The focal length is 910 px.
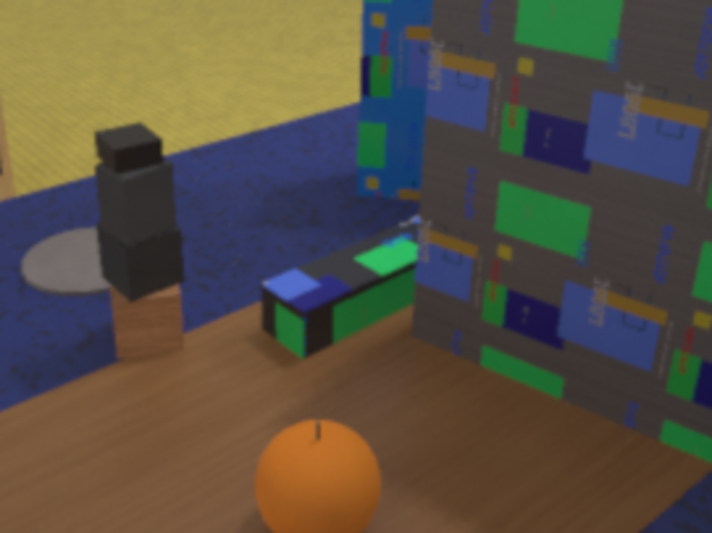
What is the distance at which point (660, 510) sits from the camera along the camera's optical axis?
1.612ft

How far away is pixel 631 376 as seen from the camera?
0.529 metres

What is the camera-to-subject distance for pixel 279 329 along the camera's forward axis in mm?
601

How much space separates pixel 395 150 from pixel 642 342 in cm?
31.6

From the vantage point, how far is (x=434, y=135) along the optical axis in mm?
538

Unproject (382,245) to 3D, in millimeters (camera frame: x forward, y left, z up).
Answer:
(647, -19, 15)

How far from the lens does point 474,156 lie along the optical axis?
528mm

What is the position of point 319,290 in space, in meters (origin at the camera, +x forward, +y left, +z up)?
(0.594, 0.024, -0.015)

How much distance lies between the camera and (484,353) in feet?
1.922

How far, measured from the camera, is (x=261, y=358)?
1.944 ft

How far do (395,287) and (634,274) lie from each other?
7.03 inches

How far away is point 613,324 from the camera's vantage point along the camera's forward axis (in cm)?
52.1
